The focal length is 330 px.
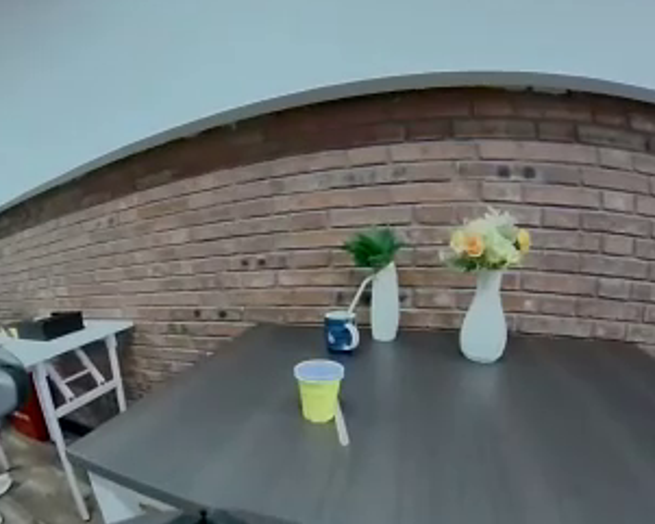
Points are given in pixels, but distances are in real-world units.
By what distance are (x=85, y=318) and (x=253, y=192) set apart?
1.036 meters

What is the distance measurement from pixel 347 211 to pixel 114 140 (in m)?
0.853

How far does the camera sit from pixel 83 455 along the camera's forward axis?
0.325 metres

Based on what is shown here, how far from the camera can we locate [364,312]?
3.470ft

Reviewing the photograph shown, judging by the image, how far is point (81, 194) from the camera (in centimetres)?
123.2

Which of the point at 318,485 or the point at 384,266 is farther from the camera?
the point at 384,266

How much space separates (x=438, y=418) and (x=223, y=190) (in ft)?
3.118

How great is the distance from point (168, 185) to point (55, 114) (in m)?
0.647

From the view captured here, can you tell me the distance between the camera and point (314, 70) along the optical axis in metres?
0.912

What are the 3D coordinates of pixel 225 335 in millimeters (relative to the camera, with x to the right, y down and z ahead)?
(-366, 265, 1148)

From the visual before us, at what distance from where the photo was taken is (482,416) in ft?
1.696

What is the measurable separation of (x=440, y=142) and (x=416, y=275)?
382 mm

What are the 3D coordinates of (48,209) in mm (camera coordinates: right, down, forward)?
(-1323, -350, 1276)

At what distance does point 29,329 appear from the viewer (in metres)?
0.933

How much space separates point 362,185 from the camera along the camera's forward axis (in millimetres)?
1042

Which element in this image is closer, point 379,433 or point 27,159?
point 379,433

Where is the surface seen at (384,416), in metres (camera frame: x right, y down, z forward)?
(0.103, 0.241, 0.512)

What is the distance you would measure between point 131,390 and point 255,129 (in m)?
1.232

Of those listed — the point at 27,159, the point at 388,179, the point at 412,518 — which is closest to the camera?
the point at 412,518

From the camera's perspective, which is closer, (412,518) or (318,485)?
(412,518)

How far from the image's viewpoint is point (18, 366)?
114mm

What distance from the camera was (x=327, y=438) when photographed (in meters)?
0.442

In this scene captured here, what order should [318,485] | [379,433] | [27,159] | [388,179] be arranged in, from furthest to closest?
[27,159], [388,179], [379,433], [318,485]
